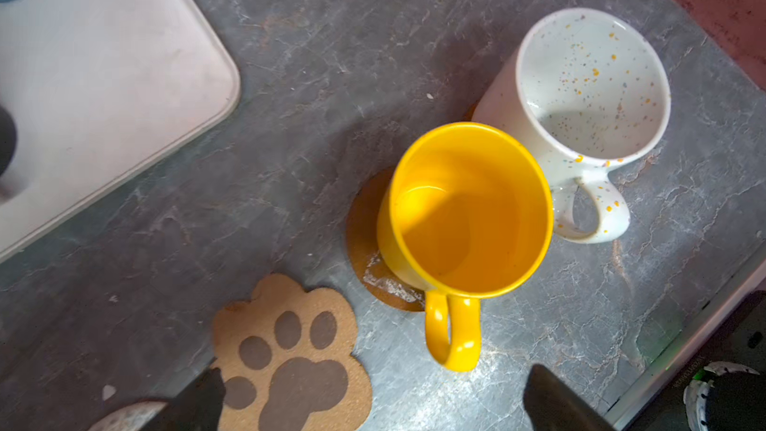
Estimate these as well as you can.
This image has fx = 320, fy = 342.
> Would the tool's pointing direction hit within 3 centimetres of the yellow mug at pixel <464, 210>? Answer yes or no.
no
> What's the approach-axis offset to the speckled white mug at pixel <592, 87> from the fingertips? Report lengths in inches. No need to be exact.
7 inches more.
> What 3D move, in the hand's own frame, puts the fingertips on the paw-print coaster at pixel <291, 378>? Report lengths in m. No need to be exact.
You'd move 0.06 metres left, 0.12 metres down and 0.09 metres forward.
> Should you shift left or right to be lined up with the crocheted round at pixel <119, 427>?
It's left for the crocheted round at pixel <119, 427>.
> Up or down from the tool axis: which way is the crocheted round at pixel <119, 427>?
In gripper coordinates, pointing straight at the crocheted round at pixel <119, 427> requires the gripper to move down.
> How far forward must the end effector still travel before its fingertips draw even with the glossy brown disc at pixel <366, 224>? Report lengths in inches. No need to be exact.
6 inches ahead.
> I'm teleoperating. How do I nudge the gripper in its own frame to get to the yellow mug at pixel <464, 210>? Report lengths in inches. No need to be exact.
The TCP reaches the yellow mug at pixel <464, 210> after a tool-frame translation of 3 inches right, 1 inch down and 6 inches forward.
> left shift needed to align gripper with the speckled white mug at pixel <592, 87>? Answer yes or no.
no
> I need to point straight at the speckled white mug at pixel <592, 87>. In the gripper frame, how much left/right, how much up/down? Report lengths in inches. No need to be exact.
You'd move 6 inches right and 2 inches up.
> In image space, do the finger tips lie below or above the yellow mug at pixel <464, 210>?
The finger tips appear below the yellow mug at pixel <464, 210> in the 2D image.
